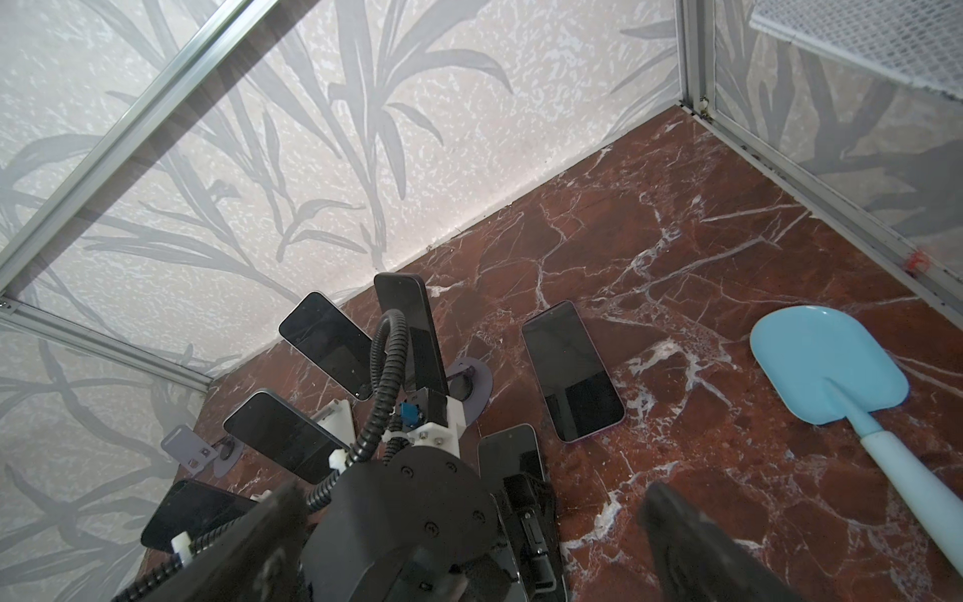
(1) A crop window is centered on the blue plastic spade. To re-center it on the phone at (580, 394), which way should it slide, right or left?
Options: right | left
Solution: left
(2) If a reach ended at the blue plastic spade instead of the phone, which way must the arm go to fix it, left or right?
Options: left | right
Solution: left
